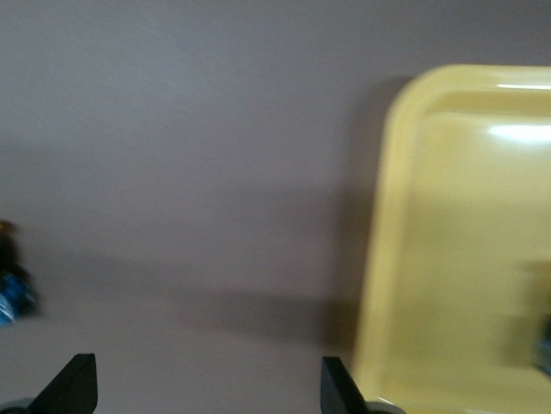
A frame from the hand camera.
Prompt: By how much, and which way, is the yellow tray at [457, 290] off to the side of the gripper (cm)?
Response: 16.8 centimeters right

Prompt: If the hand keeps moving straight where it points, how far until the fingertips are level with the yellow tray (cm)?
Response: About 10.4 centimeters

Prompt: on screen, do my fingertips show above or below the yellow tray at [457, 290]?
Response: Below

